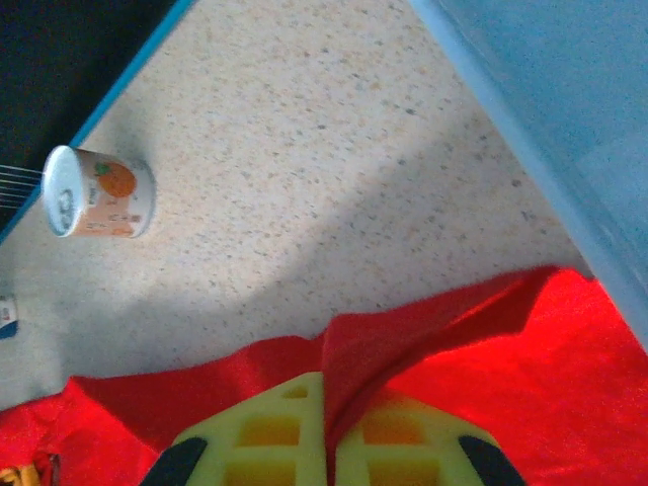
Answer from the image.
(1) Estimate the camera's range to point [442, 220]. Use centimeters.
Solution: 19.7 centimeters
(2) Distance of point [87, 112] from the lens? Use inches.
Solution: 17.5 inches
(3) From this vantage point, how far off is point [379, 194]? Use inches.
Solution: 8.6 inches
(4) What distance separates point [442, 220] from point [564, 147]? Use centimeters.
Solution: 6.0 centimeters
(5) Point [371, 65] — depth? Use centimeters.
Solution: 22.2 centimeters
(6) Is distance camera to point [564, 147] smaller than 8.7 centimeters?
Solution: No
